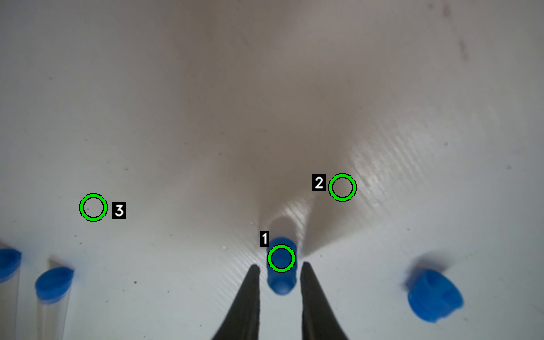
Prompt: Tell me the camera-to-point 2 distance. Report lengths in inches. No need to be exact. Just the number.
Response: 4

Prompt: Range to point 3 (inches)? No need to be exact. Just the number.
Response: 4

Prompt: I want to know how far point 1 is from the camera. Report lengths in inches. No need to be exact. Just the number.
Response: 4

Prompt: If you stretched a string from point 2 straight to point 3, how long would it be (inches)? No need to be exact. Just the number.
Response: 5

